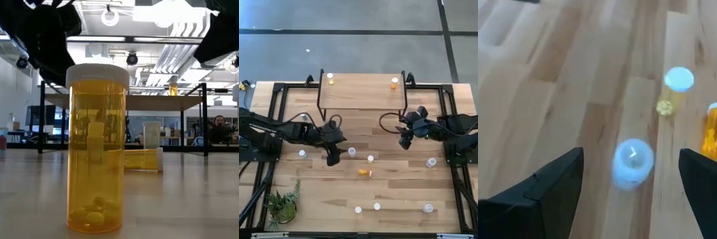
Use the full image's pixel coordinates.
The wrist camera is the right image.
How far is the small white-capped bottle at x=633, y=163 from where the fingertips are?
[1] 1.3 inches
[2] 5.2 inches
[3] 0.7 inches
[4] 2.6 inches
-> [4]
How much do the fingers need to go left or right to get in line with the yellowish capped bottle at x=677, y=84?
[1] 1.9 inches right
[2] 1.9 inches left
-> [1]
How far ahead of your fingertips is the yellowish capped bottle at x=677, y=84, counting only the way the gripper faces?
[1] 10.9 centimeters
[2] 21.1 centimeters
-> [1]
